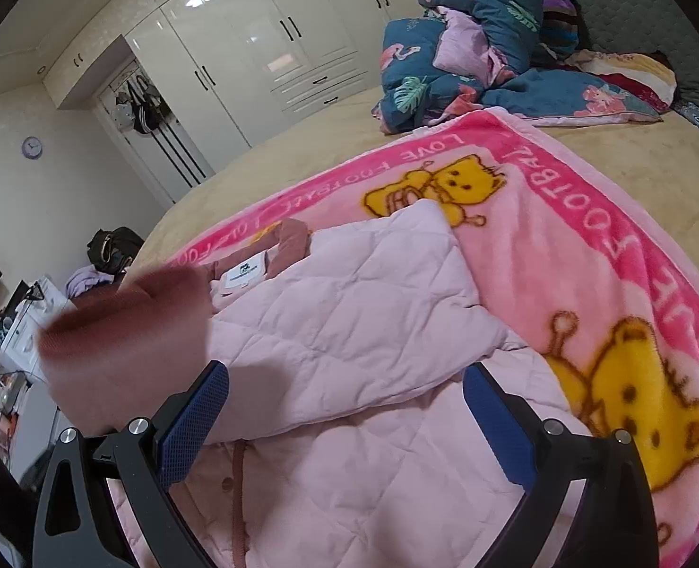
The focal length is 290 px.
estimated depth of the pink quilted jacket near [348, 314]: 242mm.
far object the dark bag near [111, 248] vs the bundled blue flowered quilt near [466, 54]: The dark bag.
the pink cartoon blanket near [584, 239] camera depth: 230mm.
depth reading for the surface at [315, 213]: 493mm.
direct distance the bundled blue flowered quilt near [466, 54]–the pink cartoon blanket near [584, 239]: 626mm.
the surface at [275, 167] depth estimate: 907mm.
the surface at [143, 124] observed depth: 2119mm.
